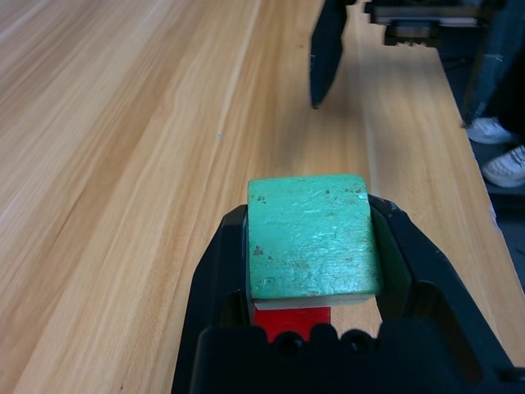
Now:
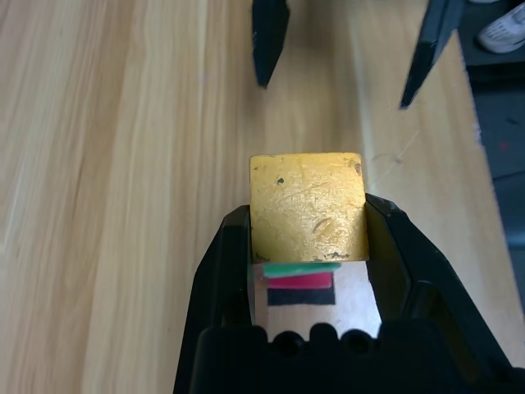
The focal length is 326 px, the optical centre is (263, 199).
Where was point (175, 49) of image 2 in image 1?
[200, 111]
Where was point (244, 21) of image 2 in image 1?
[266, 97]
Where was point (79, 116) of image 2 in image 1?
[94, 154]
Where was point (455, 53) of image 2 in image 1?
[464, 143]
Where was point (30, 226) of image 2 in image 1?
[4, 248]
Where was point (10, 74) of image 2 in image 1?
[45, 113]
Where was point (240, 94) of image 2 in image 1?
[253, 154]
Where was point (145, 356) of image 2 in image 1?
out of view
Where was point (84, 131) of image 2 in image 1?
[93, 167]
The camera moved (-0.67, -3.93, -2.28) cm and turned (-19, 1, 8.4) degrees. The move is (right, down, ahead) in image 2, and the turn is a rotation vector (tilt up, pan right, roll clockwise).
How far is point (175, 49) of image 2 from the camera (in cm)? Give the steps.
Match in image 1: (200, 111)
Lens distortion: small
Corrected for the turn = (200, 111) rotated by (19, -1, -8.4) degrees = (160, -9)
Parallax in y = -9 - 49 = -58 px
Pixels from centre = -9 - 199 = -208 px
Depth = (focal length * move down - pixels from centre * move ahead) / parallax = (326 * (-3.93) - (-208) * (-2.28)) / (-58) = (-1281.18 - 474.24) / (-58) = -1755.42 / (-58) = 30.3 cm
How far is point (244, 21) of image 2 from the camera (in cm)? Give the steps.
Match in image 1: (266, 97)
Lens distortion: small
Corrected for the turn = (266, 97) rotated by (19, -1, -8.4) degrees = (234, -39)
Parallax in y = -39 - 21 = -60 px
Pixels from centre = -39 - 199 = -238 px
Depth = (focal length * move down - pixels from centre * move ahead) / parallax = (326 * (-3.93) - (-238) * (-2.28)) / (-60) = (-1281.18 - 542.64) / (-60) = -1823.82 / (-60) = 30.4 cm
